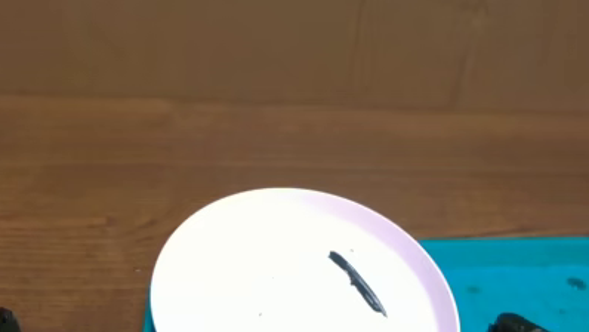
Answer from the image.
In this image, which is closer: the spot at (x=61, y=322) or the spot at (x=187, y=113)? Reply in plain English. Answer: Should be the spot at (x=61, y=322).
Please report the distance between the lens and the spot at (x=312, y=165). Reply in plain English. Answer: The spot at (x=312, y=165) sits about 488 mm away.
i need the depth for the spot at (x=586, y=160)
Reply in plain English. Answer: That's 560 mm.
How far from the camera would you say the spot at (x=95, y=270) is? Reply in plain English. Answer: Roughly 328 mm.
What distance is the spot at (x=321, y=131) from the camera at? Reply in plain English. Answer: It's roughly 558 mm from the lens.
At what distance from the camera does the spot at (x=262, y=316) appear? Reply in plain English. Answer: Roughly 299 mm.
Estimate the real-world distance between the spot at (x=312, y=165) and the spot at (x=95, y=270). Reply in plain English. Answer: The distance is about 237 mm.
